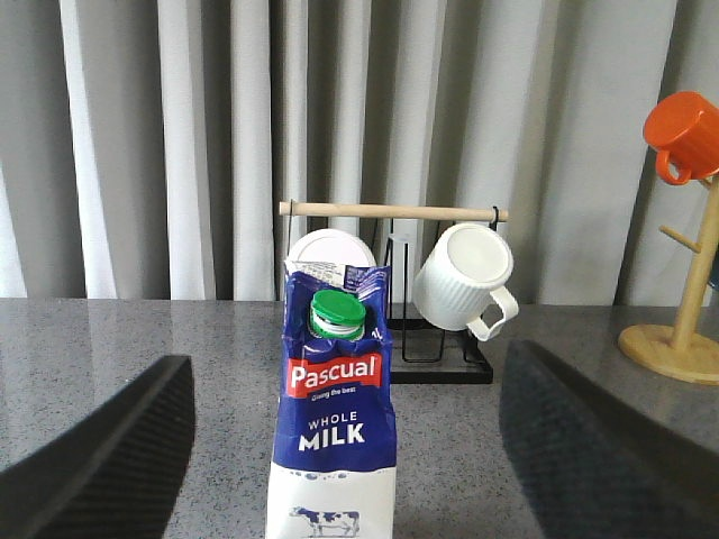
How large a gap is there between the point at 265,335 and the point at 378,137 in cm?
29.3

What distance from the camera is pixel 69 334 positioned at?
0.645 meters

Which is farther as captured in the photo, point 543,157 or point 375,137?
point 543,157

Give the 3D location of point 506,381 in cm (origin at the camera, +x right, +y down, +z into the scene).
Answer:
(3.2, 2.9, 12.0)

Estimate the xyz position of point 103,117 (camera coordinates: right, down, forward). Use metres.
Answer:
(-0.304, -0.154, 0.664)

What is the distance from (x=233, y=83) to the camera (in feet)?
2.204

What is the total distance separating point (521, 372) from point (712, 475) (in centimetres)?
4.1

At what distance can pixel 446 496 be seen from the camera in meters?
0.436

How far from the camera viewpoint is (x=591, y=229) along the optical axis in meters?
0.786

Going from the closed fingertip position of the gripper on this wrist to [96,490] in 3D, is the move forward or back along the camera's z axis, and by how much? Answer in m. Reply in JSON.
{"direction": "back", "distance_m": 0.041}

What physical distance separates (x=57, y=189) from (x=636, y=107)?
75.2cm

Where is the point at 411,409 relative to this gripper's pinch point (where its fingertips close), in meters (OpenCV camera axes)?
(0.052, 0.126, 0.427)

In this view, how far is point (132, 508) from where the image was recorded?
87mm

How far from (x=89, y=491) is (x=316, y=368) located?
0.212 meters

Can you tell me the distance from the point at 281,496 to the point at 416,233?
44.9cm

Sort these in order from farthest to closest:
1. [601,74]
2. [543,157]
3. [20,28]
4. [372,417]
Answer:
[543,157] → [601,74] → [20,28] → [372,417]

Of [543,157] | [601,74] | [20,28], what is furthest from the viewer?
[543,157]

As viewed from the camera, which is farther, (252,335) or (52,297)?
(52,297)

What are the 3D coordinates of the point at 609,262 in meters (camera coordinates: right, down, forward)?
(0.358, 0.022, 0.799)

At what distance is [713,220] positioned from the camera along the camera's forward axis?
629mm

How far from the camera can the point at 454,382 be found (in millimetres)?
592

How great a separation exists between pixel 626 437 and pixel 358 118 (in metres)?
0.642

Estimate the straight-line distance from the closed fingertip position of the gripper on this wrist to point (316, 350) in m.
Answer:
0.171

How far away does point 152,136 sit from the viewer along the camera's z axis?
0.718m

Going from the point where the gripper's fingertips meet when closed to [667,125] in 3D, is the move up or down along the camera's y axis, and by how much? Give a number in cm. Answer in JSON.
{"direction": "up", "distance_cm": 16.0}

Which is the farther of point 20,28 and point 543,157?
point 543,157

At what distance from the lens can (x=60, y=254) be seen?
0.747m
